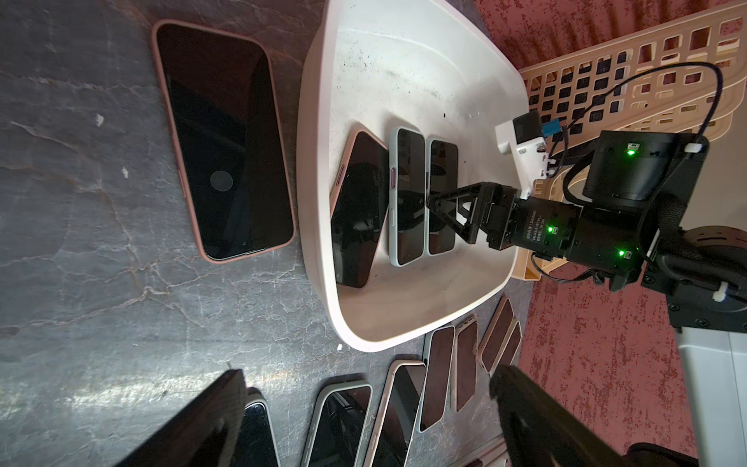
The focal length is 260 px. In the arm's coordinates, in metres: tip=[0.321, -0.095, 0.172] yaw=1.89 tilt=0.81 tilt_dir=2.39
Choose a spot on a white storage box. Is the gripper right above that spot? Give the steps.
White storage box: at (400, 64)
Spot straight below the gripper: (238, 280)
Offset right in the image ≈ 0.178 m
Offset up in the image ≈ 0.202 m
Image right, in the arm's axes = (cos(yaw), sin(yaw)) = (cos(1.89), sin(1.89)) = (-0.314, 0.949)
Image up, in the arm's axes = (-sin(yaw), cos(yaw)) = (-0.949, -0.314)
Move = offset right · image right + offset up · image up = 0.178 · (-0.314, 0.949) + 0.202 · (-0.949, -0.314) = (-0.248, 0.105) m
Goal = tip + move = (0.321, -0.095) + (-0.248, 0.105) = (0.073, 0.010) m
Distance to move = √((-0.248)² + 0.105²) = 0.269 m
Lined up (within 0.02 m)? 0.269 ≥ 0.02, so no
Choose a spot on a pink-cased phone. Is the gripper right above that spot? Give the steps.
Pink-cased phone: at (164, 21)
Spot straight below the gripper: (238, 280)
Offset right in the image ≈ -0.035 m
Offset up in the image ≈ 0.164 m
Image right, in the arm's axes = (cos(yaw), sin(yaw)) = (cos(1.89), sin(1.89)) = (-0.314, 0.949)
Image up, in the arm's axes = (-sin(yaw), cos(yaw)) = (-0.949, -0.314)
Move = offset right · image right + offset up · image up = -0.035 · (-0.314, 0.949) + 0.164 · (-0.949, -0.314) = (-0.145, -0.085) m
Goal = tip + move = (0.321, -0.095) + (-0.145, -0.085) = (0.176, -0.180) m
Distance to move = √((-0.145)² + (-0.085)²) = 0.168 m
Lined up (within 0.02 m)? 0.168 ≥ 0.02, so no
